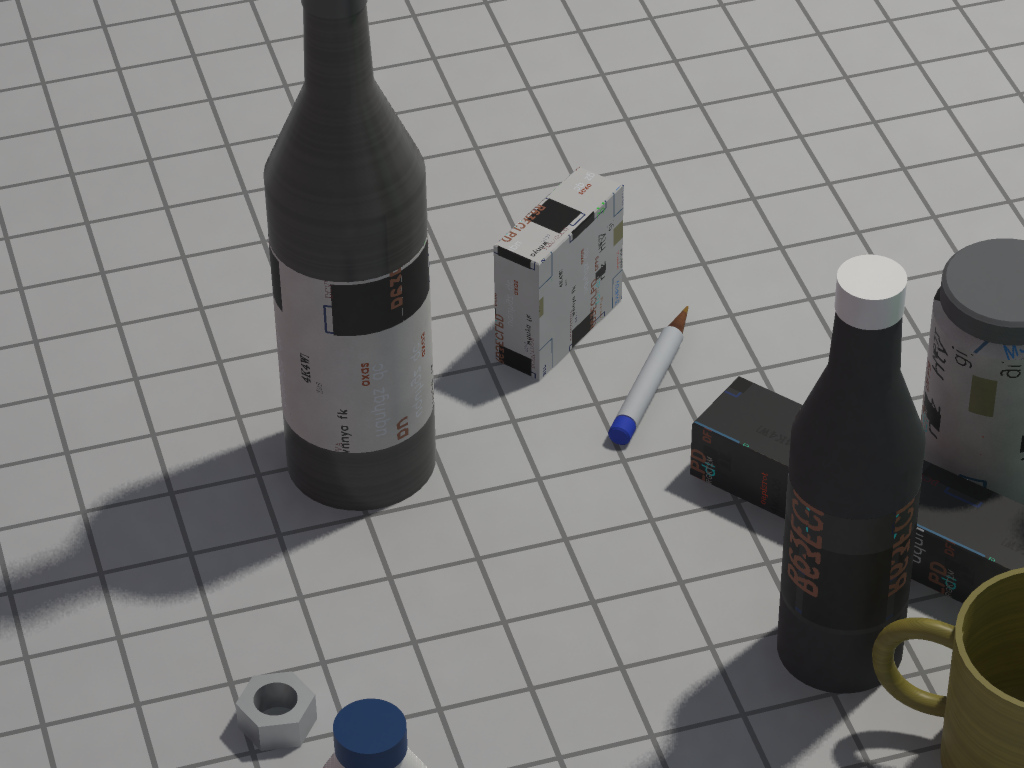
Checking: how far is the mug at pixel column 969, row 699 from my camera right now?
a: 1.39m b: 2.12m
a

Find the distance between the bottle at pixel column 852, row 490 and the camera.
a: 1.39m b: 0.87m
a

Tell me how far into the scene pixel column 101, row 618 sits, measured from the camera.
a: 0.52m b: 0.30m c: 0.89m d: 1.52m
d

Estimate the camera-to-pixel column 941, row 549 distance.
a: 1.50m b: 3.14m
a

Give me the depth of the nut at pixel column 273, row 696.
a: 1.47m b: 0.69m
a

